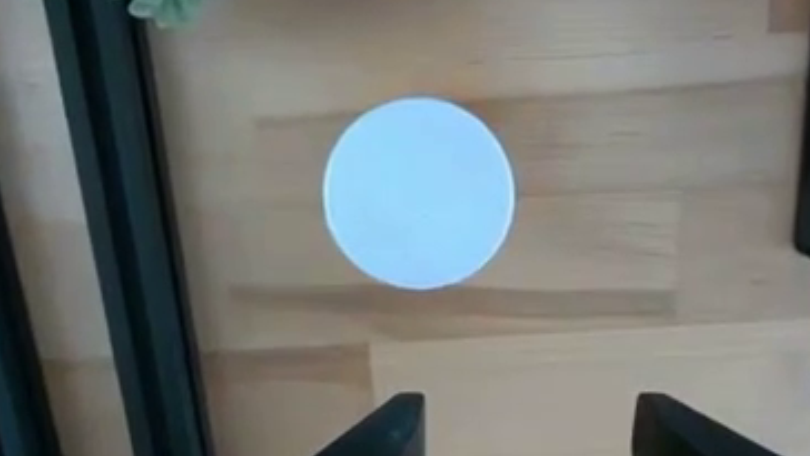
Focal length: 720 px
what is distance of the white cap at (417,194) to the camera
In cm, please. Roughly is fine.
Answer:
About 17 centimeters from the camera.
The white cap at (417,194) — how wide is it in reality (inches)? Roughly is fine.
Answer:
2 inches or so.
